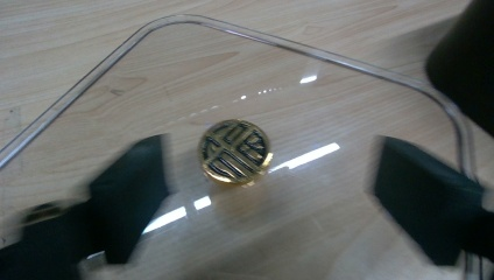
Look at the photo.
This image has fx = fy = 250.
Question: What's the distance from my viewpoint to the knob located at (237,150)?
A) 289 mm
B) 113 mm
C) 70 mm
D) 181 mm
Answer: B) 113 mm

Question: Would the knob located at (237,150) make it through a 77 mm-wide passage?
A) Yes
B) No
Answer: A) Yes

